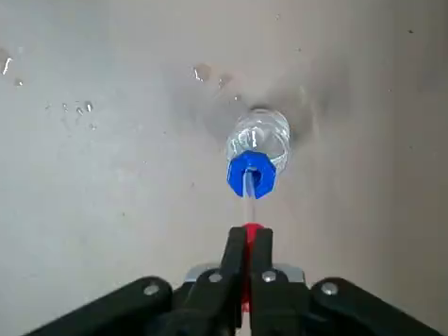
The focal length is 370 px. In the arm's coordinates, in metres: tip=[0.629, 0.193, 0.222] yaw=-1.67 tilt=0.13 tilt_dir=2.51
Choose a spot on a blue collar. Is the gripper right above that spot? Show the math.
Blue collar: at (250, 172)
Where the gripper would land: (272, 152)
Gap right in the image ~ -0.014 m
Gap up in the image ~ -0.009 m
Image right, in the arm's axes = (cos(yaw), sin(yaw)) = (cos(-1.67), sin(-1.67)) = (-0.099, -0.995)
Image up, in the arm's axes = (-sin(yaw), cos(yaw)) = (0.995, -0.099)
Move = gap right * image right + gap up * image up = -0.014 * (-0.099, -0.995) + (-0.009) * (0.995, -0.099) = (-0.008, 0.015) m
Target = tip + move = (0.629, 0.193) + (-0.008, 0.015) = (0.621, 0.208) m
Length of the move = sqrt((-0.008)**2 + 0.015**2) = 0.017 m
Lined up (within 0.02 m)? 0.017 < 0.02, so yes
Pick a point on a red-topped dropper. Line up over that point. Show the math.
Red-topped dropper: at (250, 239)
Where the gripper would land: (272, 152)
Gap right in the image ~ 0.002 m
Gap up in the image ~ 0.012 m (as if seen from straight overhead; perspective puts the point's pixel below the landing spot)
Image right, in the arm's axes = (cos(yaw), sin(yaw)) = (cos(-1.67), sin(-1.67)) = (-0.099, -0.995)
Image up, in the arm's axes = (-sin(yaw), cos(yaw)) = (0.995, -0.099)
Move = gap right * image right + gap up * image up = 0.002 * (-0.099, -0.995) + 0.012 * (0.995, -0.099) = (0.012, -0.003) m
Target = tip + move = (0.629, 0.193) + (0.012, -0.003) = (0.641, 0.190) m
Length of the move = sqrt(0.012**2 + (-0.003)**2) = 0.012 m
Lined up before the move (within 0.02 m)? 0.012 < 0.02, so yes
